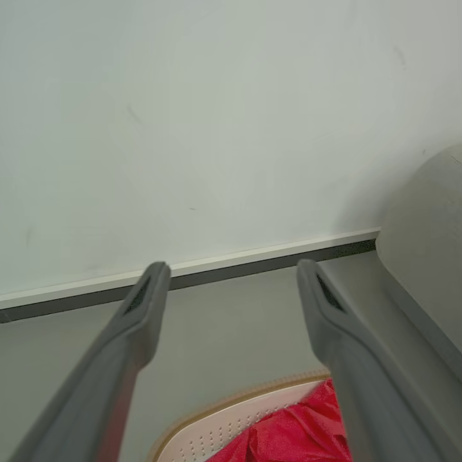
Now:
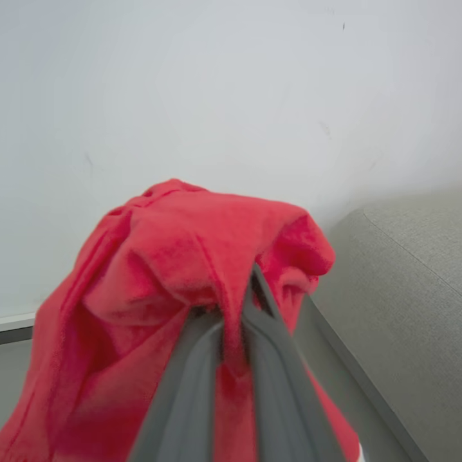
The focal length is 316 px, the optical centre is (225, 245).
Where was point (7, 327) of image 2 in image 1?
[61, 295]
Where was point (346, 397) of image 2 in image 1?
[427, 372]
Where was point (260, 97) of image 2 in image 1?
[321, 19]
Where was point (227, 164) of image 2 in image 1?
[283, 106]
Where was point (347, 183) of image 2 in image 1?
[423, 126]
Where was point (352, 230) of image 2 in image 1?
[437, 175]
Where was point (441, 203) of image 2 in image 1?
out of view
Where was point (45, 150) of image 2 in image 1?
[84, 99]
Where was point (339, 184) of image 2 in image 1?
[414, 128]
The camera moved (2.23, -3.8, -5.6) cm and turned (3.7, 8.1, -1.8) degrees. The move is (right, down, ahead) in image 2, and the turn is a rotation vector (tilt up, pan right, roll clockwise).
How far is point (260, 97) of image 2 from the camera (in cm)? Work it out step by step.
In image 1: (321, 19)
Lens distortion: too large to triangulate
Depth by eye ~ 52.9 cm
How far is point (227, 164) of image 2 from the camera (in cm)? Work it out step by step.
In image 1: (283, 106)
Lens distortion: small
Corrected for the turn = (283, 106) rotated by (-3.7, -8.1, 1.8) degrees = (241, 133)
Parallax in y = 133 - 164 = -31 px
Pixels from centre = 133 - 245 = -112 px
Depth = (focal length * move down - pixels from centre * move ahead) / parallax = (316 * (-3.8) - (-112) * (-5.6)) / (-31) = (-1200.8 - 627.2) / (-31) = -1828 / (-31) = 59.0 cm
